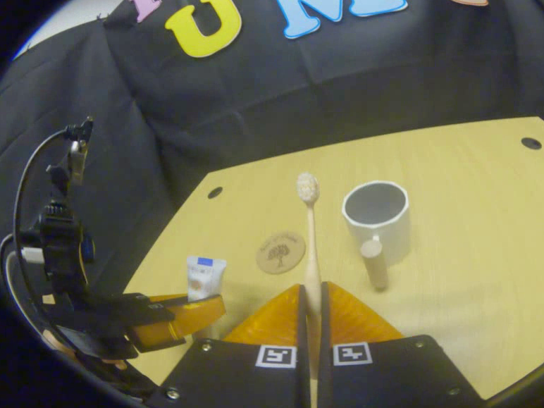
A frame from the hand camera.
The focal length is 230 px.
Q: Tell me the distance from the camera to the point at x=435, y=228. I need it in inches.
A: 10.6
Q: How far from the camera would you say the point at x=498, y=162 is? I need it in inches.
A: 10.7
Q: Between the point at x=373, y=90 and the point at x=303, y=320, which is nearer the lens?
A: point at x=303, y=320
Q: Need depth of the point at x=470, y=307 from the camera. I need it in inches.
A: 6.2
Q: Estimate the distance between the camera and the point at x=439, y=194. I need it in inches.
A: 12.3
